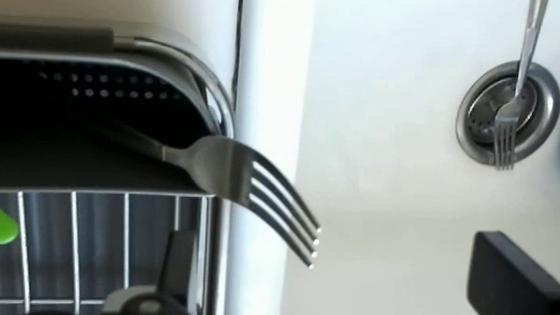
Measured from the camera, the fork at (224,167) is 222 mm away.
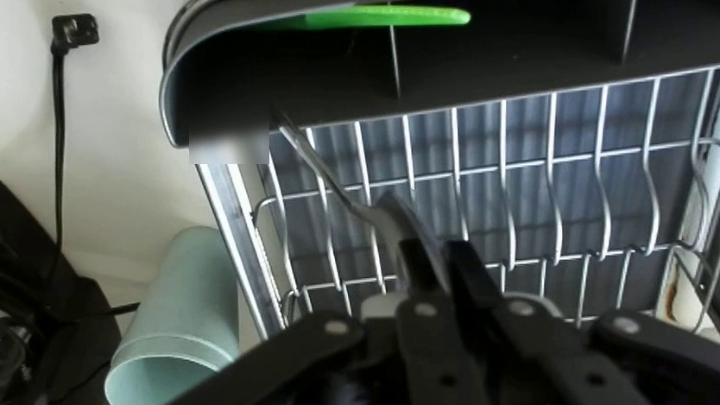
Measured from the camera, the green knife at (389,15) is 249 mm away.
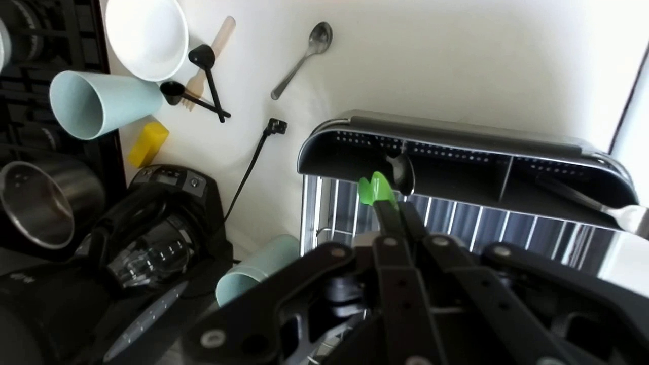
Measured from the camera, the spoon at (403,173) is 347 mm away.
